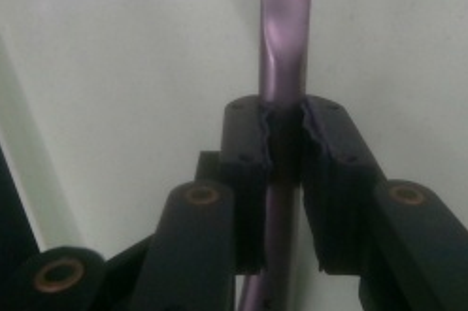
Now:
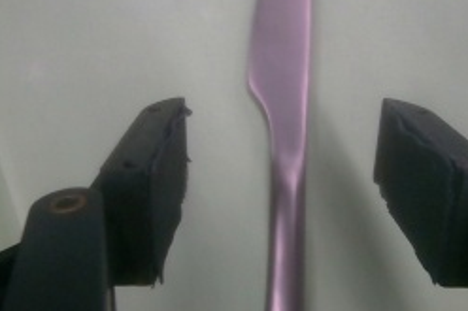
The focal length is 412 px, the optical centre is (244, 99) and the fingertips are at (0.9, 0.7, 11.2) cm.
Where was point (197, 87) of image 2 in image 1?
[193, 0]
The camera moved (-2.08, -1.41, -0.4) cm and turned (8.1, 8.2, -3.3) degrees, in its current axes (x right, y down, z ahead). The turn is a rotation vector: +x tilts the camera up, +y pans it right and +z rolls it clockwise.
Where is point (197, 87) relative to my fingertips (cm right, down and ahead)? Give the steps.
Match in image 1: (193, 0)
Lens distortion: small
With the camera's turn undone = (193, 0) rotated by (-8.1, -8.2, 3.3) degrees = (138, 54)
Parallax in x = 138 − 197 = -59 px
Pixels from centre = 138 − 244 = -106 px
Depth = (focal length × move right − pixels from centre × move ahead) ÷ parallax = (412 × (-2.08) − (-106) × (-0.4)) ÷ (-59) = (-856.96 − 42.4) ÷ (-59) = -899.36 ÷ (-59) = 15.2 cm
Right of the camera = (x − centre x) × depth ÷ focal length = (197 − 244) × 15.2 ÷ 412 = -1.7 cm
Down from the camera = (y − centre y) × depth ÷ focal length = (87 − 99) × 15.2 ÷ 412 = -0.4 cm
From the fingertips = (right, down, depth) − fingertips = (-1.7, -0.4, 15.2) − (0.9, 0.7, 11.2) = (-2.6, -1.1, 4.0) cm
Would closing now pinch that exact spot? no
